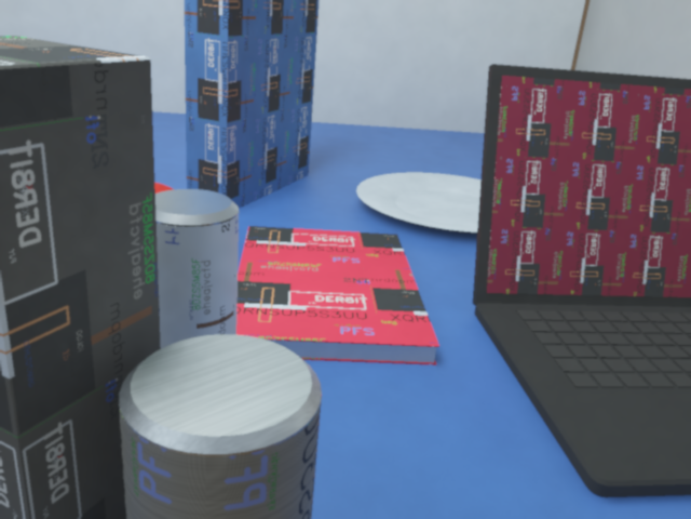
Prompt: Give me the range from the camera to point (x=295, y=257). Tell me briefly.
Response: Roughly 58.7 cm from the viewpoint.

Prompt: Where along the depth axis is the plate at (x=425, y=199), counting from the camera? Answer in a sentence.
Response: The camera is 83.5 cm from the plate at (x=425, y=199).

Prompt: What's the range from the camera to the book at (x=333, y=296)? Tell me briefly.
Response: 51.9 cm or so.

